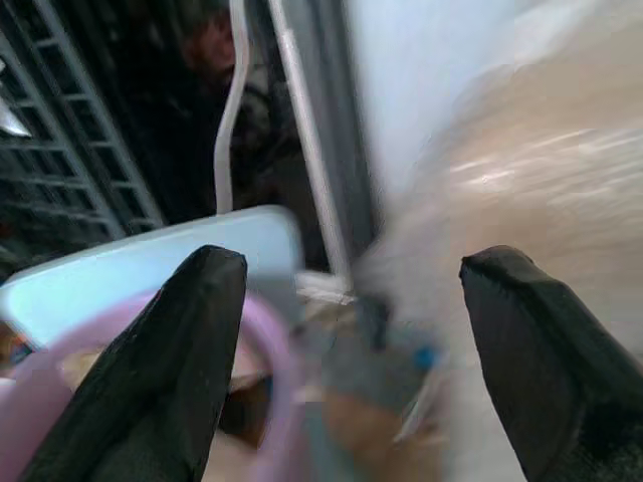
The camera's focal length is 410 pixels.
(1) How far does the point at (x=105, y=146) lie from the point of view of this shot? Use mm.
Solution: 1171mm
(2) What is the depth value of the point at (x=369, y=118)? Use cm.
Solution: 76.6cm
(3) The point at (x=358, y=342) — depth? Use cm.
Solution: 91.0cm
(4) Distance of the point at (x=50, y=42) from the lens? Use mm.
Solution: 1025mm
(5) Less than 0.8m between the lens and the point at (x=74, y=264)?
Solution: yes
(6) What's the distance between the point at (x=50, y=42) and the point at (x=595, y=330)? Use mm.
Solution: 1306mm
